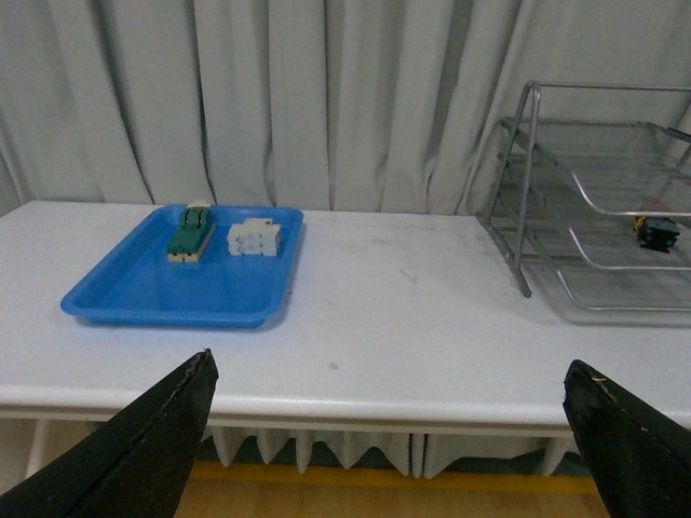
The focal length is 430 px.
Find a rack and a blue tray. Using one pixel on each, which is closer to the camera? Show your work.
Rack: pixel (574, 186), depth ≈ 48.6 cm
Blue tray: pixel (135, 286), depth ≈ 59.7 cm
Comparison: 48.6 < 59.7
Answer: rack
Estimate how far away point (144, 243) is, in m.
0.676
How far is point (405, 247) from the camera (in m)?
0.715
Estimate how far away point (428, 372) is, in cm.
46.9
